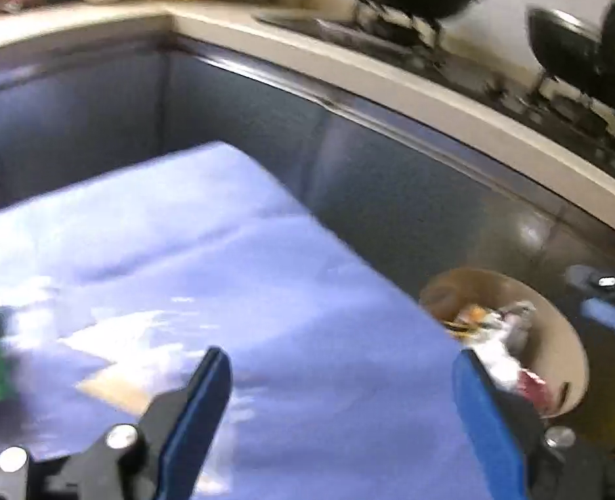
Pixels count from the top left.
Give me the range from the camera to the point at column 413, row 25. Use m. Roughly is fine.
0.74 m
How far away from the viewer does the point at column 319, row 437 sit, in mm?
230 mm
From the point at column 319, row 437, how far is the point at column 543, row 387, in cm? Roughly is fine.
29 cm
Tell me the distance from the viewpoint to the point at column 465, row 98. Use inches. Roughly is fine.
20 in
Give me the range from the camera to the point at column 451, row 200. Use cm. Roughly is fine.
53 cm
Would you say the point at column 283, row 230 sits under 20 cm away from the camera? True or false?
false
